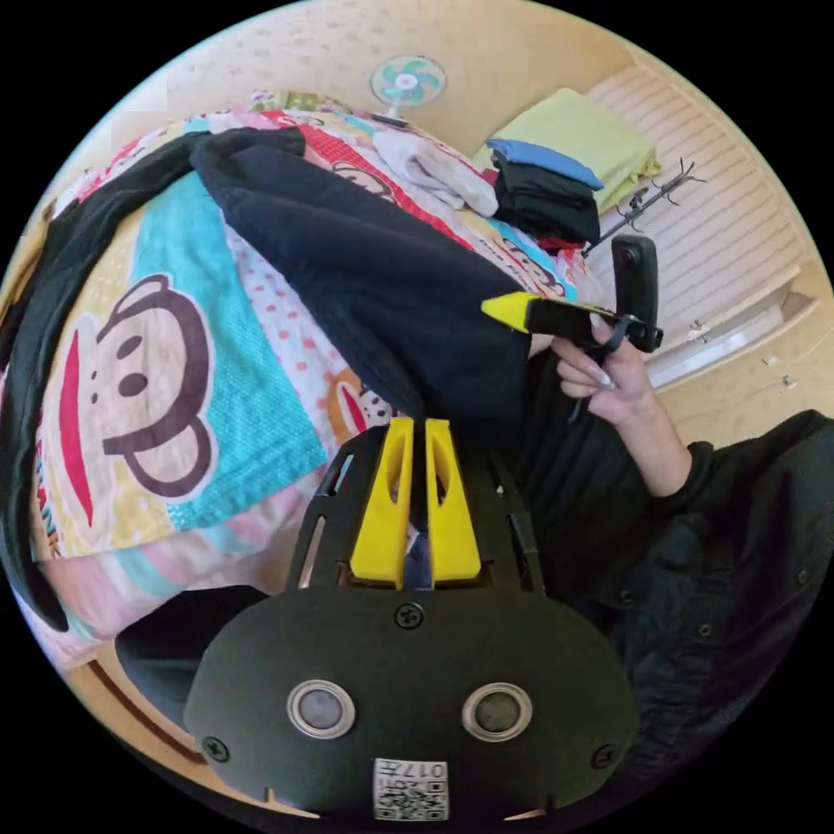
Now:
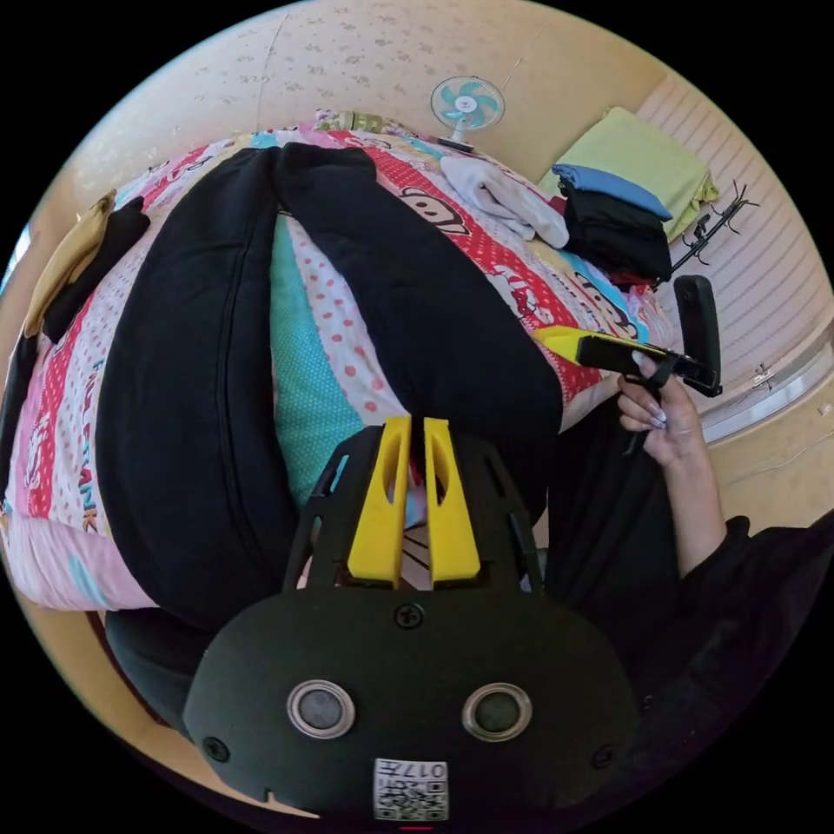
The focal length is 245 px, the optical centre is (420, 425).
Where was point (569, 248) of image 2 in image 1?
[498, 216]
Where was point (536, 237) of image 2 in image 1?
[465, 206]
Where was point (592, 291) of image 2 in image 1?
[519, 255]
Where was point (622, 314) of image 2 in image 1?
[549, 275]
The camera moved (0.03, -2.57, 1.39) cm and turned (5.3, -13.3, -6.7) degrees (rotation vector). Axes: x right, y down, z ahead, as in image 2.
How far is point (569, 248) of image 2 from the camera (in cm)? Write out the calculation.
In image 1: (498, 216)
Lens distortion: too large to triangulate
Depth ≈ 47.2 cm
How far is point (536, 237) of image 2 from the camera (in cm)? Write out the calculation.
In image 1: (465, 206)
Lens distortion: too large to triangulate
Depth ≈ 45.4 cm
